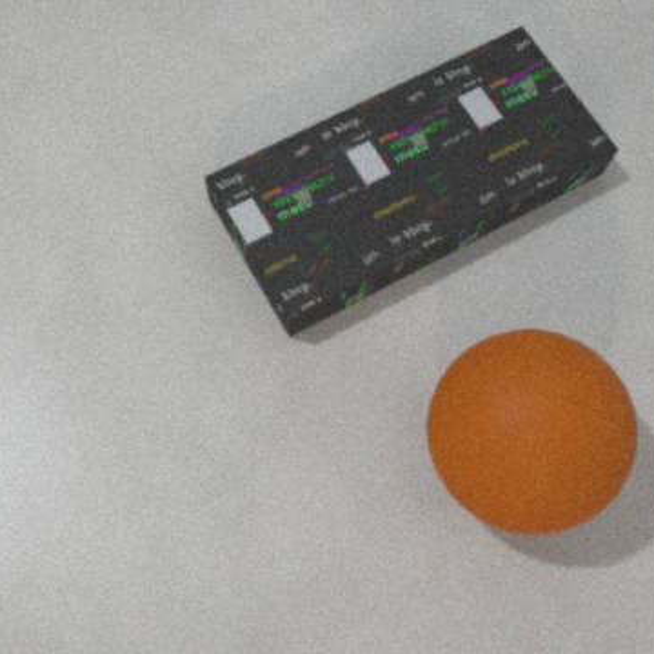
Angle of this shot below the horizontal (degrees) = 70
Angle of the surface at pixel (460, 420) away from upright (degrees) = 37
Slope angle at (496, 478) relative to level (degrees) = 51
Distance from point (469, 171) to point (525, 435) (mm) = 121
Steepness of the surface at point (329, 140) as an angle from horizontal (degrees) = 0
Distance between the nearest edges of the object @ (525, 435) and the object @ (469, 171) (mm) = 44
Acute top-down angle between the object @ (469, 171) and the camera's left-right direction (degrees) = 30
